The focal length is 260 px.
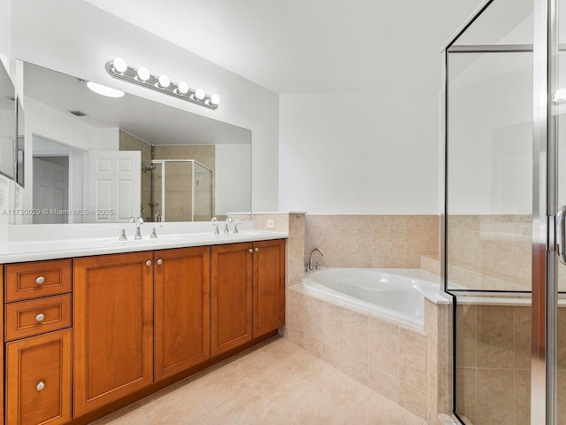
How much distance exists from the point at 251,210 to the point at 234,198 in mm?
227

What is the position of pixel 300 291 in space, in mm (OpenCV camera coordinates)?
(143, 657, 2197)

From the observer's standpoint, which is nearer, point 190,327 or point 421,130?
point 190,327

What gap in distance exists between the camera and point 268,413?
4.72ft

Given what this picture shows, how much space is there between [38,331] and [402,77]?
10.6 feet

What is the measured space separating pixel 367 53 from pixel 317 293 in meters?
2.05

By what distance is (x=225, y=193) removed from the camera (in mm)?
2514

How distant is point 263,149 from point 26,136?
1.86 metres

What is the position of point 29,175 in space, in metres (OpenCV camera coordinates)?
(-1.40, -0.20, 1.47)

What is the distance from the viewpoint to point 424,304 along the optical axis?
142cm

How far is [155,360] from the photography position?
1.49 meters

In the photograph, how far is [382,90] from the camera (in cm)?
290

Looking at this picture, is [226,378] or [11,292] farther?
[226,378]

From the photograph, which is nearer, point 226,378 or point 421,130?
point 226,378

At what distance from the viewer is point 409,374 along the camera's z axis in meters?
1.46

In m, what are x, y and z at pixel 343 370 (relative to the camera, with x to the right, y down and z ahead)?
(0.42, 1.09, 1.82)

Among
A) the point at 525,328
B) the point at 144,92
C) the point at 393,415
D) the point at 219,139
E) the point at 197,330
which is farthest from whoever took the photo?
the point at 219,139

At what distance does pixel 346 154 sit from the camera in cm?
296

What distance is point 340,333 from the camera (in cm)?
186

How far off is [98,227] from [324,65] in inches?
88.7

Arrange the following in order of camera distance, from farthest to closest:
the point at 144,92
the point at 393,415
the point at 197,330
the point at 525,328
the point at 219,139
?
the point at 219,139, the point at 144,92, the point at 197,330, the point at 393,415, the point at 525,328

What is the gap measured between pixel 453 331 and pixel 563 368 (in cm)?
48

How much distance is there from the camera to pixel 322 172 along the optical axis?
2.98m
